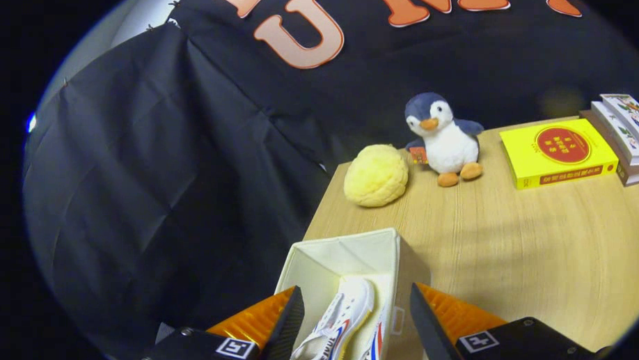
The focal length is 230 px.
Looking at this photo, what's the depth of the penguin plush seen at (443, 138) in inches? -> 17.7 inches
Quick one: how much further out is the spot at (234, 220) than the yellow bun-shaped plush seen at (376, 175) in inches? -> 19.5 inches
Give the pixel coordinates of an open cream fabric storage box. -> (379, 253)
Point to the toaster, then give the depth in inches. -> not in this picture
